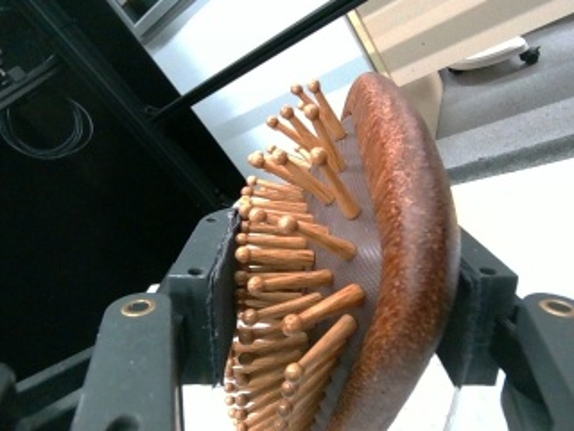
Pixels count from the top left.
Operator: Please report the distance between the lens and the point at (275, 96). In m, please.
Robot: 1.443 m
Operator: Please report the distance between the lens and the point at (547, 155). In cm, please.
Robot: 113.3 cm
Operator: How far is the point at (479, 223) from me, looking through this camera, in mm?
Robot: 316 mm
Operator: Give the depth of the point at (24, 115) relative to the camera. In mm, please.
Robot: 1224 mm
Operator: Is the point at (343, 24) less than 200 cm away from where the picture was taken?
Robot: Yes
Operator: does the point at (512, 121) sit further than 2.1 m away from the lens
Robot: No
